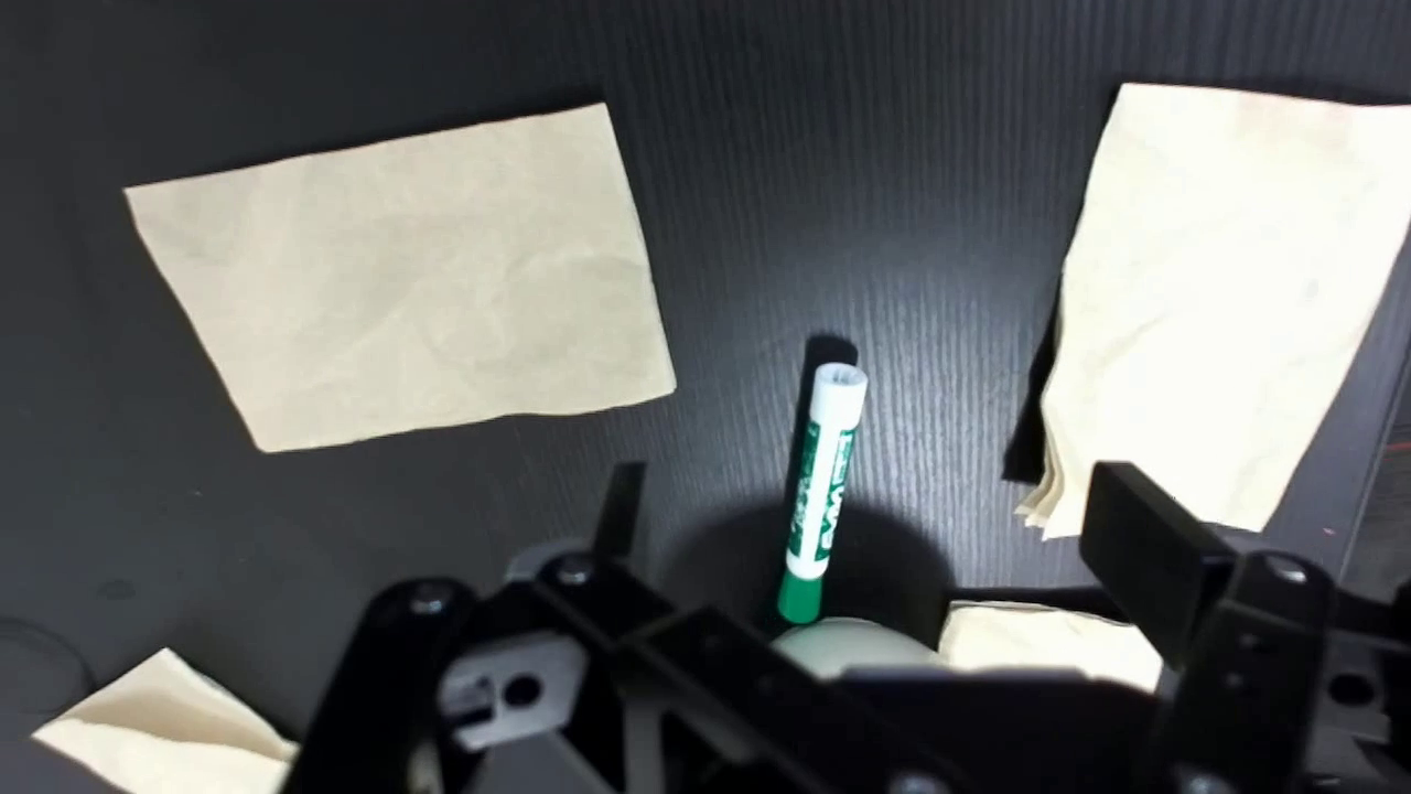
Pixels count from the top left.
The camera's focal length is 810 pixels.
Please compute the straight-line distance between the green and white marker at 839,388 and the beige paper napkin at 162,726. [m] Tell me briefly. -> Close to 0.376 m.
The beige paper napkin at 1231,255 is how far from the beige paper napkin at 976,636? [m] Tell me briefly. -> My estimate is 0.186 m.
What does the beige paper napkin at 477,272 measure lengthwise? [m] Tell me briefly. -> Roughly 0.164 m at its longest.
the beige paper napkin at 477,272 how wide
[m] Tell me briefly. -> Around 0.105 m, I'd say.
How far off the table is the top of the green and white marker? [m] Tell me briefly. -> It reaches 0.020 m.
